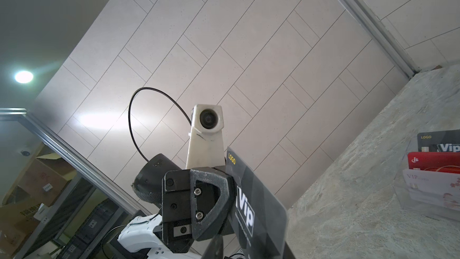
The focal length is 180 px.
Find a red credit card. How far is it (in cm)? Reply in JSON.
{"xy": [435, 164], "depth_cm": 29.1}
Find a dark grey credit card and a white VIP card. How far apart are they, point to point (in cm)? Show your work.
Dark grey credit card: pixel (257, 215), depth ≈ 8.9 cm
White VIP card: pixel (444, 189), depth ≈ 27.3 cm
Gap in the image plane ≈ 30.2 cm
Depth gap = 27.3 - 8.9 = 18.4 cm
Straight-line distance = √(gap in the image plane² + depth gap²) = √(30.2² + 18.4²) = 35.4 cm
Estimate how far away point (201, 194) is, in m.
0.175
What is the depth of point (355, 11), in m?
0.589
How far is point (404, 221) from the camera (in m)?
0.319
